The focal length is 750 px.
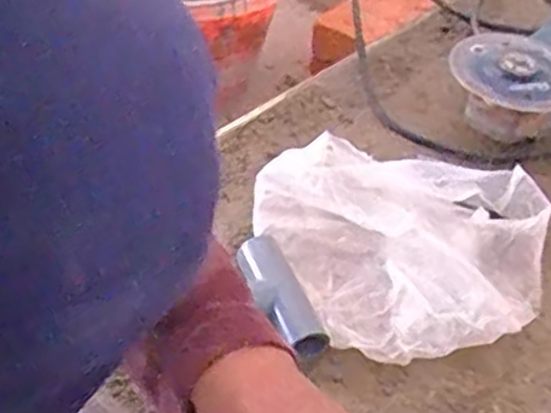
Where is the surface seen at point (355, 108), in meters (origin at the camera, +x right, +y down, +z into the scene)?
(0.068, -0.083, 0.637)

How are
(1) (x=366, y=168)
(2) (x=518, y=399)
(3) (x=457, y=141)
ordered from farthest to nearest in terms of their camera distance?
1. (3) (x=457, y=141)
2. (1) (x=366, y=168)
3. (2) (x=518, y=399)

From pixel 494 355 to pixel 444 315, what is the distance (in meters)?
0.047

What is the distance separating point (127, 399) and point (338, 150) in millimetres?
225

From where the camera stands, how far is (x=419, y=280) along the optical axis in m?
0.472

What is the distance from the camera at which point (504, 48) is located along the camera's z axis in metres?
0.585

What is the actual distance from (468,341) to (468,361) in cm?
2.8

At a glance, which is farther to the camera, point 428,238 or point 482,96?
point 482,96

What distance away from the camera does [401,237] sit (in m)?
0.480

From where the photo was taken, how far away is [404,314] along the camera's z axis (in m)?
0.463

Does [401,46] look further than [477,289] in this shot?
Yes

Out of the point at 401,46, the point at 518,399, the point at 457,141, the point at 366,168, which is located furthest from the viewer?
the point at 401,46

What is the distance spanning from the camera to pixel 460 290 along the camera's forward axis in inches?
18.03

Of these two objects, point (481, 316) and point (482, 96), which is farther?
point (482, 96)

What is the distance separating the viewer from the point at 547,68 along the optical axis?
561 millimetres

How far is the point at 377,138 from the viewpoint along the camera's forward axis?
0.622 meters

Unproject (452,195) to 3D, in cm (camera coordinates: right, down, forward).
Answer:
(11.7, -0.8, 50.2)

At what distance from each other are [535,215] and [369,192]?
115 millimetres

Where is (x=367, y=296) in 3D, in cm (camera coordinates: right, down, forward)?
(5.9, 5.7, 47.9)

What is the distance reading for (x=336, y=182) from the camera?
18.97 inches

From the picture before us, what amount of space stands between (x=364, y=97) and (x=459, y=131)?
8.6cm

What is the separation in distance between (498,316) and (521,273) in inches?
2.22

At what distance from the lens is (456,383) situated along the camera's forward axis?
0.447 meters
